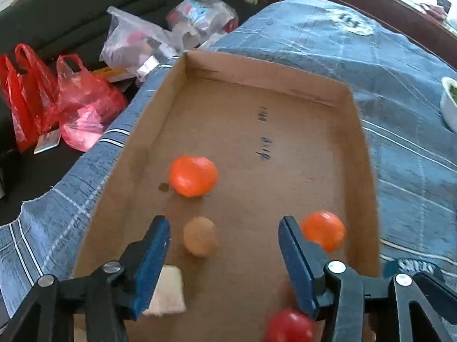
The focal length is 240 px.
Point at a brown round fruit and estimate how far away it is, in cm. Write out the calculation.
Pixel: (200, 236)
Opposite edges: (197, 216), (202, 258)
Apparent size = √((202 - 197)² + (258 - 216)²) = 42 px
Actual size ≈ 2.9 cm
Depth = focal length × actual size / apparent size = 240 × 2.9 / 42 = 16.6 cm
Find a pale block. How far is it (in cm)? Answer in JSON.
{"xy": [168, 292], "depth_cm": 13.0}
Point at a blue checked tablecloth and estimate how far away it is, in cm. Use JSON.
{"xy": [422, 168], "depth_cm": 22.7}
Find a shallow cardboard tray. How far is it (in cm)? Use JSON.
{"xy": [359, 137], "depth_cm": 21.3}
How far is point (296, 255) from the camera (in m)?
0.087
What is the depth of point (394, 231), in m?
0.185
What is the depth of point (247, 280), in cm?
16.0
